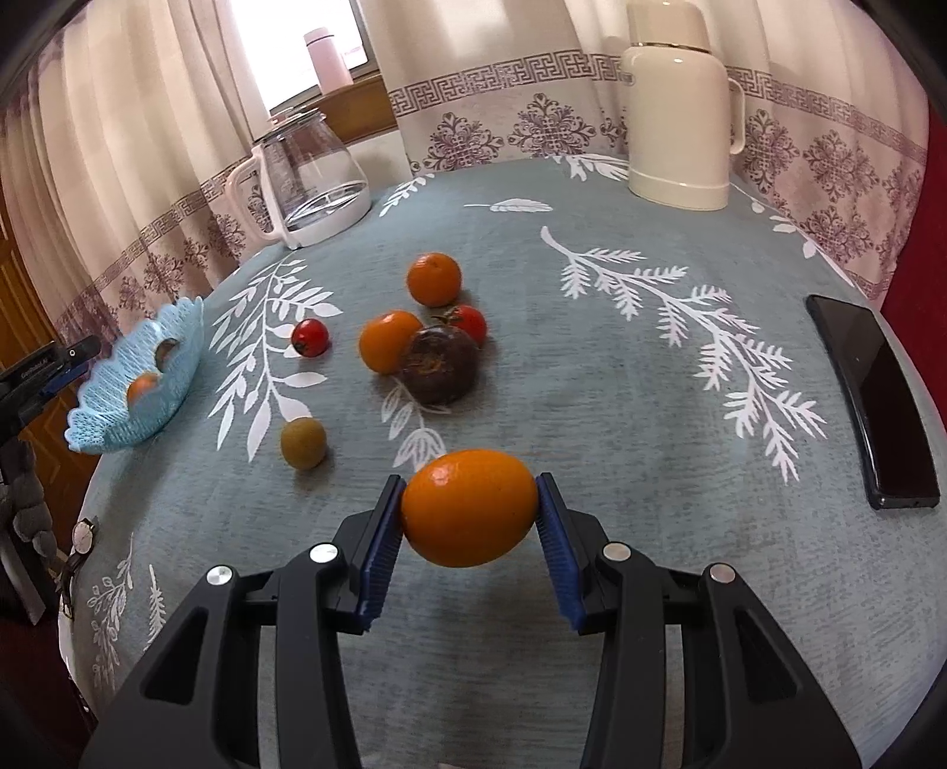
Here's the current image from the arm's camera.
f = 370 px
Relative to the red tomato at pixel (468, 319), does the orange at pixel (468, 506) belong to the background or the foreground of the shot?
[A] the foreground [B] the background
A
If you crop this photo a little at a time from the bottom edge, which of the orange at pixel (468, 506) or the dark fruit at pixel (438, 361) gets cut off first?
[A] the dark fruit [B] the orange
B
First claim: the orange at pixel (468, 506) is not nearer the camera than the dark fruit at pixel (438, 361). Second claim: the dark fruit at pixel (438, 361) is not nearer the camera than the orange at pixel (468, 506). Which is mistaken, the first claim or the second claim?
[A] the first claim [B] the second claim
A
